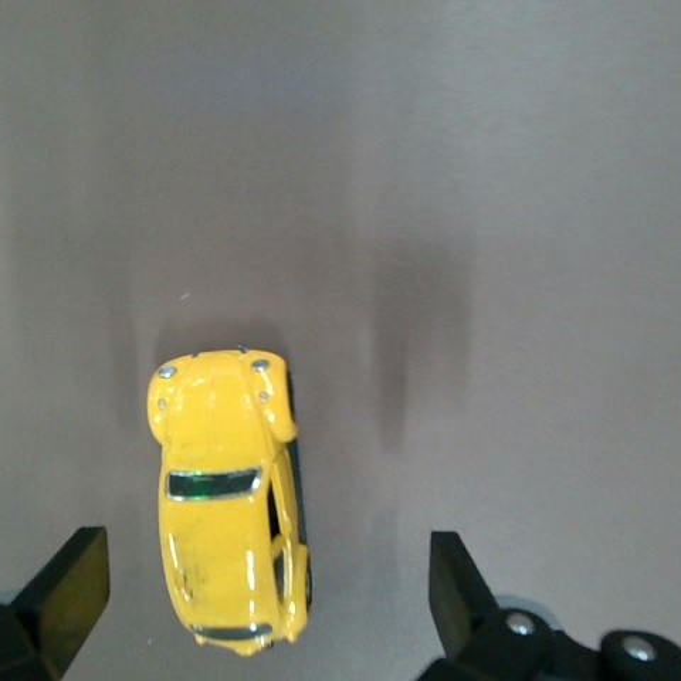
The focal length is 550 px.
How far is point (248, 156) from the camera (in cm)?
17.9
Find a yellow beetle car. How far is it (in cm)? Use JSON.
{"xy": [236, 554], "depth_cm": 15.9}
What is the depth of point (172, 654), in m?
0.205
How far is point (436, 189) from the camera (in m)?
0.175
